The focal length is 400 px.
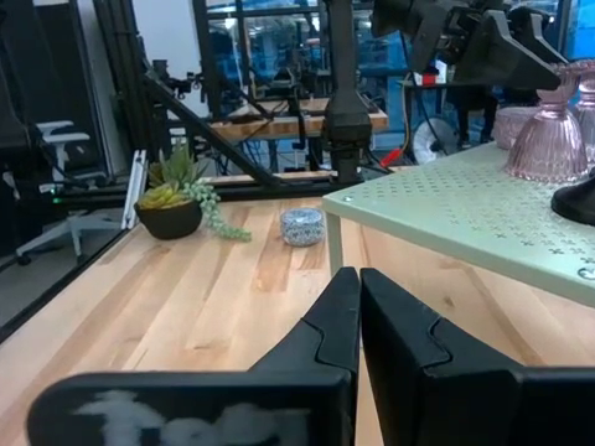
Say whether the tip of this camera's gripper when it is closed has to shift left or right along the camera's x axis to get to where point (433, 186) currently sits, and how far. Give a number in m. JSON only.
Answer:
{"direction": "right", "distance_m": 0.094}

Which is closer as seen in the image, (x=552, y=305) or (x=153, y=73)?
(x=552, y=305)

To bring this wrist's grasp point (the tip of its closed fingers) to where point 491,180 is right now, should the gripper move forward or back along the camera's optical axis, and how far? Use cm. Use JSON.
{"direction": "forward", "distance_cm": 22.6}

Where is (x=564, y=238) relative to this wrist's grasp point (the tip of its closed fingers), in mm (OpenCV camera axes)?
(133, -10, 111)

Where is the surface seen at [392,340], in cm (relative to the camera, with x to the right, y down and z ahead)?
(1.8, 2.2, 7.5)

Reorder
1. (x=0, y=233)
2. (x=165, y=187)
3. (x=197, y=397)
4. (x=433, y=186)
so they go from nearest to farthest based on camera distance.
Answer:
(x=197, y=397) < (x=433, y=186) < (x=165, y=187) < (x=0, y=233)

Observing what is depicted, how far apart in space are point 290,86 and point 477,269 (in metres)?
1.517

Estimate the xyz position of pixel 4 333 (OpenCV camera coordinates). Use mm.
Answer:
(-295, 112, 430)

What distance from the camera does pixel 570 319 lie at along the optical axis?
36.0cm

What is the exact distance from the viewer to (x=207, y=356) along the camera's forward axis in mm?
371

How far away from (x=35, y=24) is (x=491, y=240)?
3.775 metres

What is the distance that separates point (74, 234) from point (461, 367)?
11.143ft

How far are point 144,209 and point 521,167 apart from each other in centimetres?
49.1

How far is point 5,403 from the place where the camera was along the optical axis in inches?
13.59

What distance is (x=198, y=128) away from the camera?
0.754 metres

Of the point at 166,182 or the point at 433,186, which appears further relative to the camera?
the point at 166,182

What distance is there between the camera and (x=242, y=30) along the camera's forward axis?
3.386m

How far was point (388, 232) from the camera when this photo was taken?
277 millimetres

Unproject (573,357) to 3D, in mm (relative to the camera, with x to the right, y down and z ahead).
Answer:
(228, 111, 315)

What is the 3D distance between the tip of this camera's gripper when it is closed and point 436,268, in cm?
39.6

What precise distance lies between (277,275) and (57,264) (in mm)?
2790

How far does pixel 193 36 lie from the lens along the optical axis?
119.33 inches

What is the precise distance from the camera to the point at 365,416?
0.293m

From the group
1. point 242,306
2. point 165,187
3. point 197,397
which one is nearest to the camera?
point 197,397

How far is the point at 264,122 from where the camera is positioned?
5.799 feet

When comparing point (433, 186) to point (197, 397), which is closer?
point (197, 397)

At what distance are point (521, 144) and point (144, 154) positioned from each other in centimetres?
63.3
